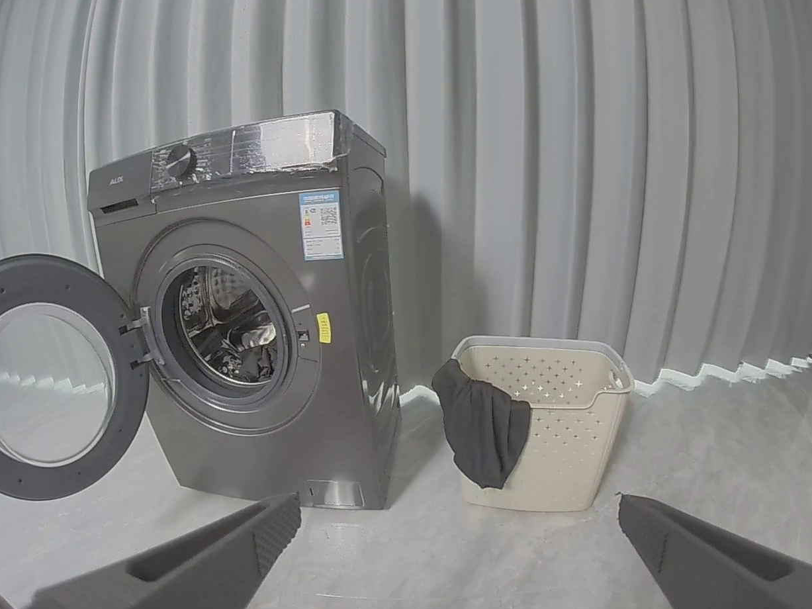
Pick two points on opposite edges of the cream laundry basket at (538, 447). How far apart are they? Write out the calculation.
Actual size ≈ 42.9 cm
Opposite edges: (536, 510), (544, 338)
Apparent size = √((544 − 536)² + (510 − 338)²) = 172 px
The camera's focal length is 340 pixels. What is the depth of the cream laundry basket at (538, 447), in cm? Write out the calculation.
Depth = focal length × actual size / apparent size = 340 × 42.9 / 172 = 84.8 cm
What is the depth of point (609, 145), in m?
0.98
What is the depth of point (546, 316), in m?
1.18
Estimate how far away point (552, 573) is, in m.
0.60
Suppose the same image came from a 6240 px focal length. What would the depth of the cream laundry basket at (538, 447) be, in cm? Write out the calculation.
Depth = focal length × actual size / apparent size = 6240 × 42.9 / 172 = 1556.4 cm
